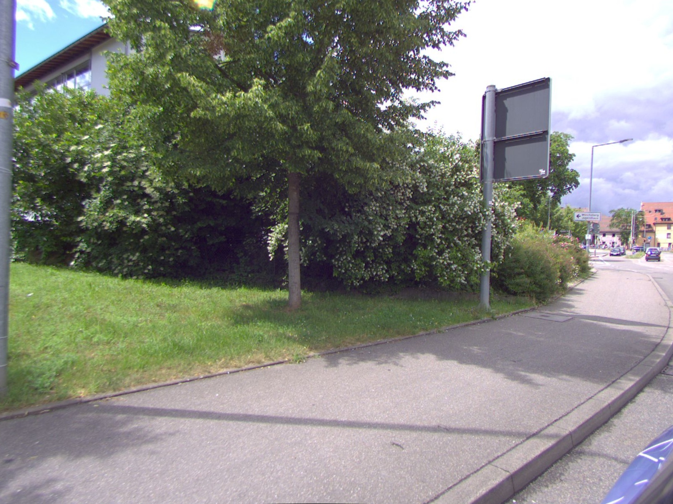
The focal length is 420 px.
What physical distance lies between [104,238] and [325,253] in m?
6.39

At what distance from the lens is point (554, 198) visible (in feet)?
219

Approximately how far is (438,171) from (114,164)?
26.2 feet

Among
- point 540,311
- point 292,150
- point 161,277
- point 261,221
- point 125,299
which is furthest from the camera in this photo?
point 261,221

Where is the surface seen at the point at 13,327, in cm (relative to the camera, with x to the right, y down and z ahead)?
(-408, 92, 510)

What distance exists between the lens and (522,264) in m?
10.5

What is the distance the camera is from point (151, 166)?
248 inches

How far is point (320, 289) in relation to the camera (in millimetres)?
11072

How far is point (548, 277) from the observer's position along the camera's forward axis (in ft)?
34.7

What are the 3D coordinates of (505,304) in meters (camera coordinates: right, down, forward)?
(3.61, 1.09, 9.14)

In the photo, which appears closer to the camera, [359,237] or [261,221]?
[359,237]

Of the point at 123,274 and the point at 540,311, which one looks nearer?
the point at 540,311

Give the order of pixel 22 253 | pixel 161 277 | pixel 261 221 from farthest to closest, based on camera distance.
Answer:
pixel 22 253 → pixel 261 221 → pixel 161 277

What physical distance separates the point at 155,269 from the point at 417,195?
695cm

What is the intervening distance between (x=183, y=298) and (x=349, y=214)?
355cm

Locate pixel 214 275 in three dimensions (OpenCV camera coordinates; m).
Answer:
(-3.41, 0.64, 11.53)

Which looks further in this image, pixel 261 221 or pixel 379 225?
pixel 261 221

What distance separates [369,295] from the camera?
35.7 feet

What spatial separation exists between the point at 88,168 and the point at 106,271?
8.64 ft

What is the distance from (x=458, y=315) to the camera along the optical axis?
7.77 meters

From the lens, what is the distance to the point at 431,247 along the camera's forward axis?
9522 millimetres

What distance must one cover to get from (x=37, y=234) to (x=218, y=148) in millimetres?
8864

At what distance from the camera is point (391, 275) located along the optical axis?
1090 cm
